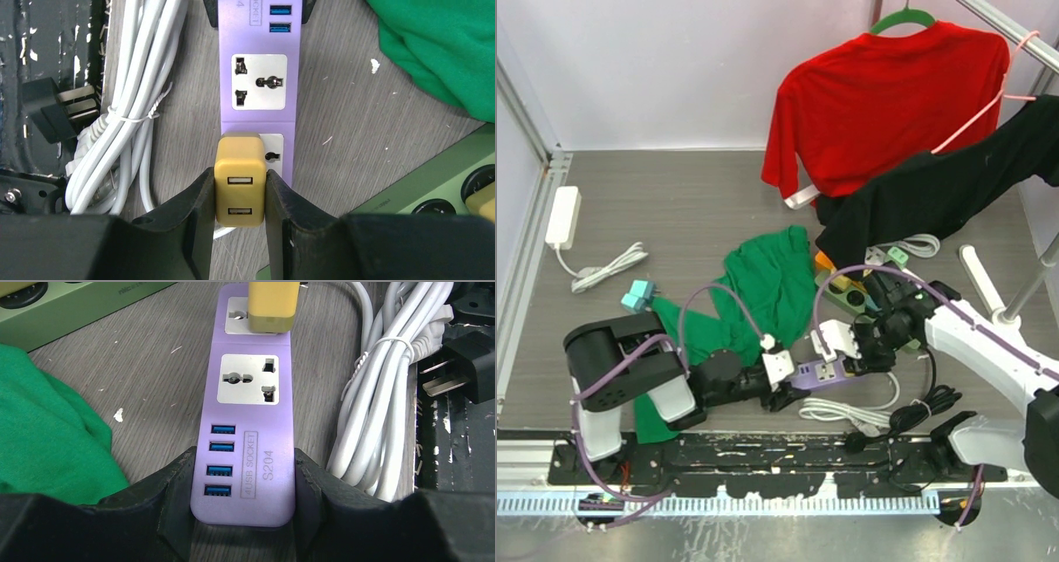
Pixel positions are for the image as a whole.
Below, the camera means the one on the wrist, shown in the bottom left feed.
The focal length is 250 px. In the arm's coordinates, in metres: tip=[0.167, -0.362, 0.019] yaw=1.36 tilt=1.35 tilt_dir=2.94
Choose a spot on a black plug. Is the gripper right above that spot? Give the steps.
Black plug: at (461, 369)
Going straight down, the gripper lands at: (243, 453)
Error right in the picture ≈ 0.131 m
Error up in the picture ≈ 0.044 m
Picture right, in the arm's axes = (cos(yaw), sin(yaw)) = (cos(1.36), sin(1.36)) = (0.209, 0.978)
Picture up, in the arm's axes = (-sin(yaw), cos(yaw)) = (-0.978, 0.209)
Move = error right * picture right + error up * picture up = 0.131 * (0.209, 0.978) + 0.044 * (-0.978, 0.209) = (-0.016, 0.137) m
Target = tip + move = (0.167, -0.362) + (-0.016, 0.137) = (0.151, -0.225) m
Length of the move = sqrt((-0.016)^2 + 0.137^2) = 0.138 m
Lined up (within 0.02 m)? 0.138 >= 0.02, so no
